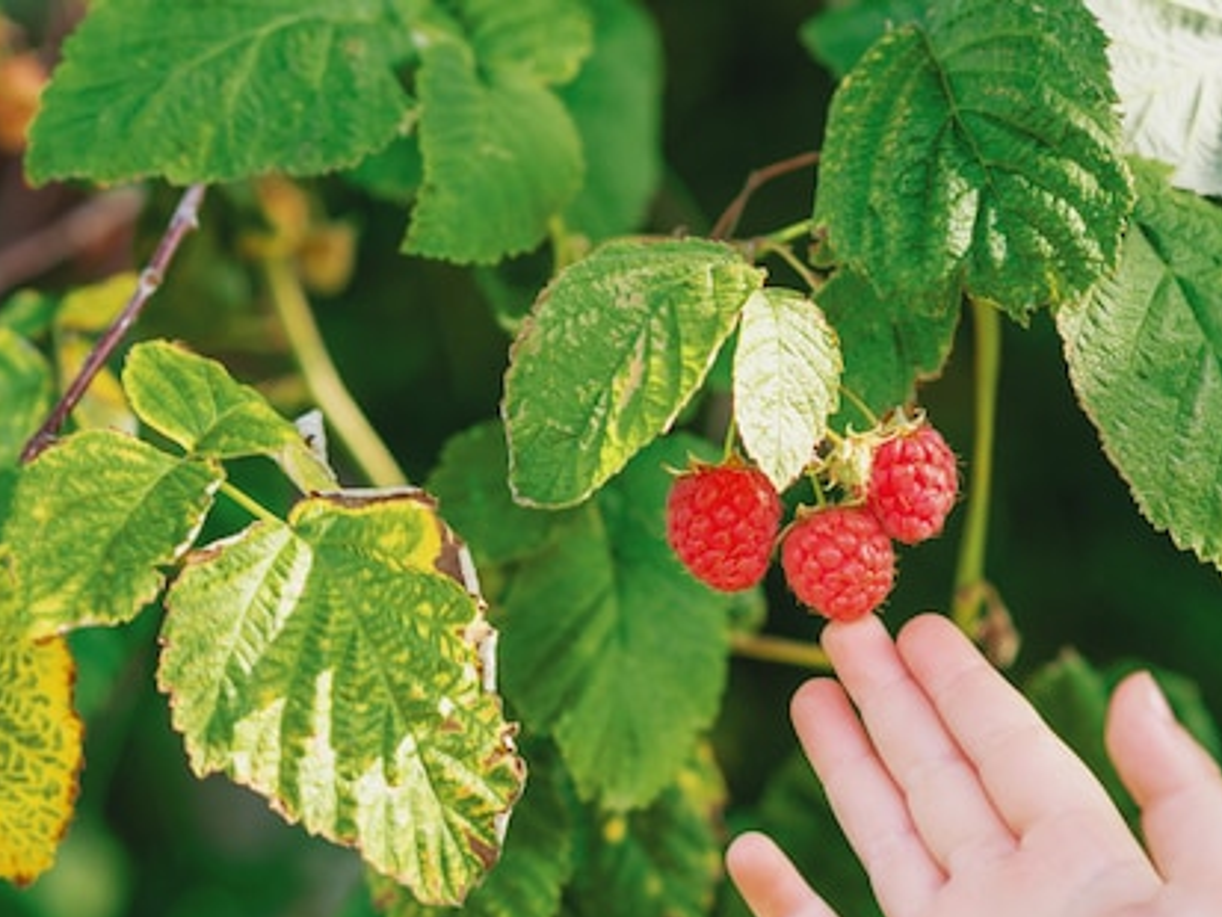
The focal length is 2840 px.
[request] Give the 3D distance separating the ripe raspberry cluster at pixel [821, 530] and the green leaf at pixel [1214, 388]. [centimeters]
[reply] 6.0cm
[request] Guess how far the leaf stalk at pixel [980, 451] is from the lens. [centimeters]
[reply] 47.6cm
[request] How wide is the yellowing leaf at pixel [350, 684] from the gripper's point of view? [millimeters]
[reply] 46mm
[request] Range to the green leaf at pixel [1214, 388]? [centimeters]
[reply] 40.8cm
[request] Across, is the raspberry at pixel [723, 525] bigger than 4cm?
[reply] no
